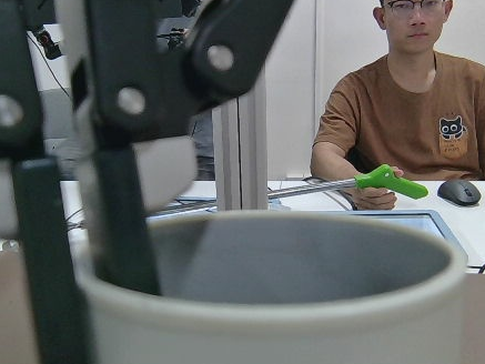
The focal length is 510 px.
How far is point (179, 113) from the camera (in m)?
0.124
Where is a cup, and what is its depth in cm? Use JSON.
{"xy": [302, 332], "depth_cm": 8.9}
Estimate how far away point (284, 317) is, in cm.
8.9
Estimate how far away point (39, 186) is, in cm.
10.3
